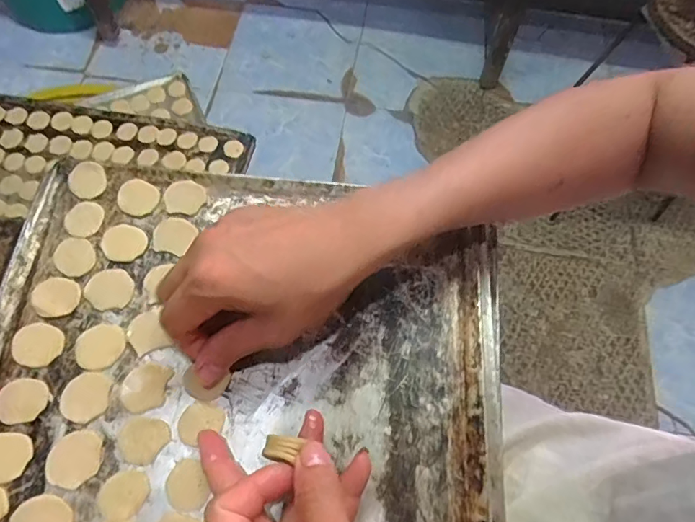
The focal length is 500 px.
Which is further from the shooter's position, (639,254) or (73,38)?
(73,38)

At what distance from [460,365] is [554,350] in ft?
3.159

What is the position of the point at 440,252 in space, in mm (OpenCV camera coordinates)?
(70, -6, 383)

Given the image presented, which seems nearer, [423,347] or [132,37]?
[423,347]

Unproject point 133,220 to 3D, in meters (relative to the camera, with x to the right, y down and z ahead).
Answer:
(-0.162, -0.030, 0.380)

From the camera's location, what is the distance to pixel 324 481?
0.822 feet

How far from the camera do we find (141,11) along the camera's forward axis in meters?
1.769

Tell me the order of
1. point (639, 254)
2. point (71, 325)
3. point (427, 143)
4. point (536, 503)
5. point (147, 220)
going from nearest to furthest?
1. point (71, 325)
2. point (147, 220)
3. point (536, 503)
4. point (639, 254)
5. point (427, 143)

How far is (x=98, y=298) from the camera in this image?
0.355 meters

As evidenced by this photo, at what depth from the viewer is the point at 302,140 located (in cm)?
147.0

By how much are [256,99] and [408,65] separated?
51.6 centimetres

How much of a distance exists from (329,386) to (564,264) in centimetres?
113.3

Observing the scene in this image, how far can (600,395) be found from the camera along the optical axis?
1156mm

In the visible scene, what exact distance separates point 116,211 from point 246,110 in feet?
3.887

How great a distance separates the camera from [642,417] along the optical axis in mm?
1147

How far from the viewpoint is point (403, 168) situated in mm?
1438

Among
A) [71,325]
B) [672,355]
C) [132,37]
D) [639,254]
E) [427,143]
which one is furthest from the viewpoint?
[132,37]

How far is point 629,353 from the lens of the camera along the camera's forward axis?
1.212 metres

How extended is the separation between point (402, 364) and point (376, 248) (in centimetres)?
10.0

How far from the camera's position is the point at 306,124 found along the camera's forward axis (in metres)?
1.484

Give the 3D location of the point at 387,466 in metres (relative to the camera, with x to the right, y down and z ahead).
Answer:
(0.025, 0.130, 0.319)

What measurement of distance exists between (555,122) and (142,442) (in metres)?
0.337

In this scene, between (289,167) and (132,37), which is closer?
(289,167)
